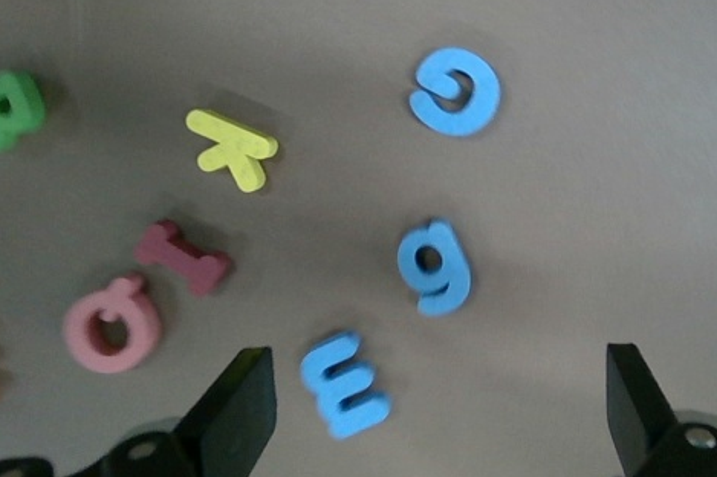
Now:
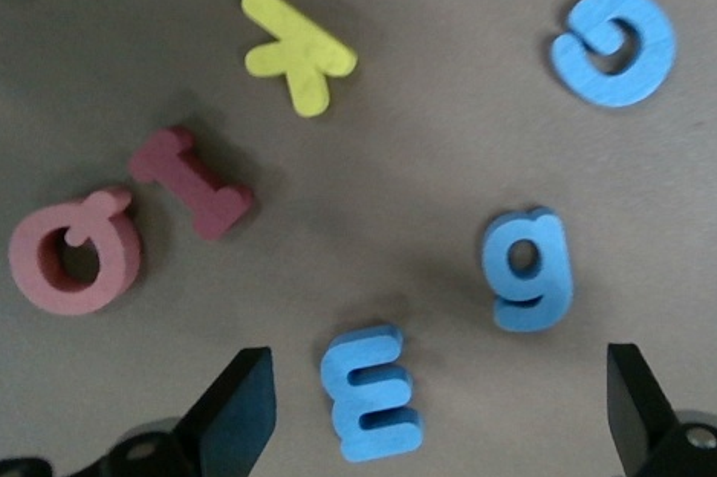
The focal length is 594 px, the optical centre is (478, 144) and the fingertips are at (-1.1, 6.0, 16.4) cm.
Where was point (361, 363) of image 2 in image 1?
[330, 362]
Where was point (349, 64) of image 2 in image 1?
[270, 149]
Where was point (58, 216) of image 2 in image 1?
[92, 301]
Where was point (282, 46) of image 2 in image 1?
[220, 147]
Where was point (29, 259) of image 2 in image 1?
[79, 337]
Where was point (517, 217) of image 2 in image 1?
[416, 230]
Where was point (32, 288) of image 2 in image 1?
[86, 358]
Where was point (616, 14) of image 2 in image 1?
[448, 68]
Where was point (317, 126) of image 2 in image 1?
[261, 196]
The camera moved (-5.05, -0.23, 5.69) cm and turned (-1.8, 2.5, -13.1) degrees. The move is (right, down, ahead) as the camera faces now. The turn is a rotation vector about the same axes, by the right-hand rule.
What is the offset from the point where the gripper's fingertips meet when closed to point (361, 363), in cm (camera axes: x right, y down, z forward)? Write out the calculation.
In image 1: (330, 362)
Lens distortion: small
Without the rotation = (330, 362) rotated by (1.8, -2.5, 13.1) degrees = (260, 302)
Disparity in x = 260 - 361 = -101 px
Pixels from centre = 260 - 478 = -218 px
Depth = (focal length × move right - pixels from centre × move ahead) / disparity = (594 × (-5.05) - (-218) × 5.69) / (-101) = (-2999.7 - (-1240.42)) / (-101) = -1759.28 / (-101) = 17.4 cm
Right of the camera = (x - centre x) × depth / focal length = (361 - 478) × 17.4 / 594 = -3.4 cm
Down from the camera = (y - centre y) × depth / focal length = (363 - 144) × 17.4 / 594 = 6.4 cm
From the fingertips = (right, down, depth) - fingertips = (-3.4, 6.4, 17.4) - (-1.1, 6.0, 16.4) = (-2.3, 0.4, 1.0) cm
Would the fingertips close on that exact spot? maybe
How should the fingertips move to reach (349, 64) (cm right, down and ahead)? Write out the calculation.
In image 1: (270, 149)
Lens distortion: small
Without the rotation = (270, 149) rotated by (1.8, -2.5, 13.1) degrees = (247, 79)
Disparity in x = 247 - 349 = -102 px
Pixels from centre = 247 - 478 = -231 px
Depth = (focal length × move right - pixels from centre × move ahead) / disparity = (594 × (-5.05) - (-231) × 5.69) / (-102) = (-2999.7 - (-1314.39)) / (-102) = -1685.31 / (-102) = 16.5 cm
Right of the camera = (x - centre x) × depth / focal length = (349 - 478) × 16.5 / 594 = -3.6 cm
Down from the camera = (y - centre y) × depth / focal length = (64 - 144) × 16.5 / 594 = -2.2 cm
From the fingertips = (right, down, depth) - fingertips = (-3.6, -2.2, 16.5) - (-1.1, 6.0, 16.4) = (-2.5, -8.2, 0.1) cm
Would the fingertips close on that exact spot? no
